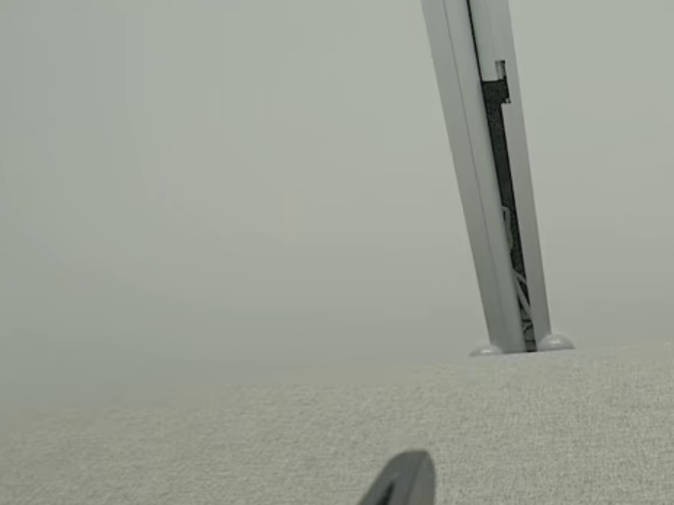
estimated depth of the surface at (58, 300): 32.0 inches
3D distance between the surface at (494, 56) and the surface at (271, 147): 8.2 inches
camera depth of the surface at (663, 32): 21.9 inches
